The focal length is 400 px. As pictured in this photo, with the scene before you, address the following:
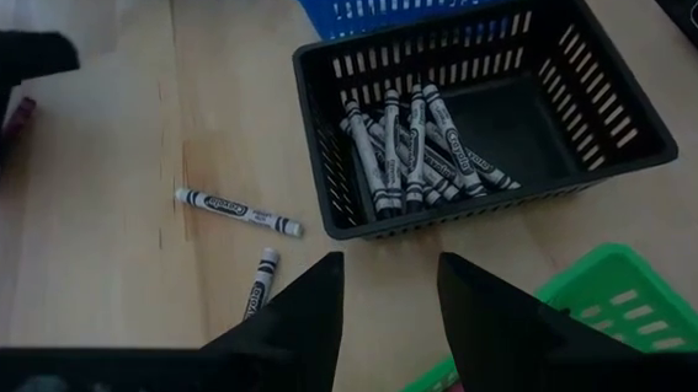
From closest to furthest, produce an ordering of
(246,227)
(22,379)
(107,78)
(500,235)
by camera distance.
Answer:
(22,379) < (500,235) < (246,227) < (107,78)

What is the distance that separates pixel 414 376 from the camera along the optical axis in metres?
0.192

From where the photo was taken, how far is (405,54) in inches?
8.93

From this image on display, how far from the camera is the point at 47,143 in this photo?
0.940 feet

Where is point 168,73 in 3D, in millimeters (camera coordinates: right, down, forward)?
(-134, -91, 299)

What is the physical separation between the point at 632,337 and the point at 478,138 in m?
0.128

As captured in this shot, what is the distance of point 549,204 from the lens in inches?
8.59

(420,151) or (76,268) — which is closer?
(420,151)

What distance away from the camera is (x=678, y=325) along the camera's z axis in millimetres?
140

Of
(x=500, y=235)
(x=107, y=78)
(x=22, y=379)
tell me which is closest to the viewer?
(x=22, y=379)

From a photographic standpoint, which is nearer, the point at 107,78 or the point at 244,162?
the point at 244,162

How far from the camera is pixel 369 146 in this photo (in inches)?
8.84

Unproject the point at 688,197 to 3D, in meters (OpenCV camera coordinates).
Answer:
(0.184, 0.001, 0.209)

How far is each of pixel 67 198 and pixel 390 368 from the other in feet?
0.763

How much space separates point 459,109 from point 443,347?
0.141 meters

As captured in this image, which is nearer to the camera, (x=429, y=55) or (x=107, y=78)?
(x=429, y=55)

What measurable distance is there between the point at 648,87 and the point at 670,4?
0.240ft

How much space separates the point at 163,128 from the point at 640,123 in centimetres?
28.0

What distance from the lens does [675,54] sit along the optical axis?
247 millimetres

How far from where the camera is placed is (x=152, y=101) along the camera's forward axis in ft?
0.951

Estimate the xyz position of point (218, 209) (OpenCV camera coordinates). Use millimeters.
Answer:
(-78, 8, 239)

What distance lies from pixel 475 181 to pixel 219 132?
0.553 feet

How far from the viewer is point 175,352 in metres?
0.036
